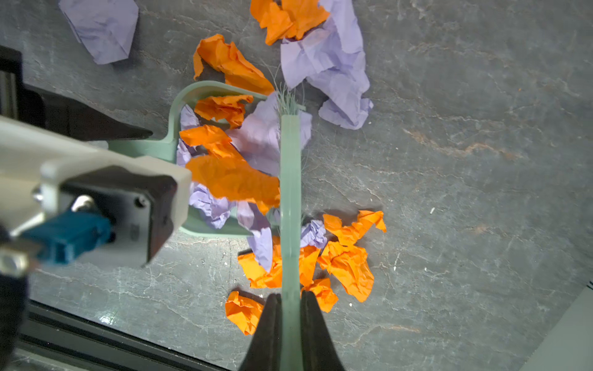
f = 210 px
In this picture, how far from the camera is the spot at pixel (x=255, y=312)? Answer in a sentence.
From the viewpoint of this photo, the spot at pixel (x=255, y=312) is 26.6cm away.
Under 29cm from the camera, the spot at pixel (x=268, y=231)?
yes
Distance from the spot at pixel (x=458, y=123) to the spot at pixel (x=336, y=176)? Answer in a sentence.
The estimated distance from the spot at pixel (x=458, y=123) to the spot at pixel (x=336, y=176) is 16.7cm.
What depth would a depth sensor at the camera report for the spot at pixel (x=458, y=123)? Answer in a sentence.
From the lens, the spot at pixel (x=458, y=123) is about 25.8cm away.
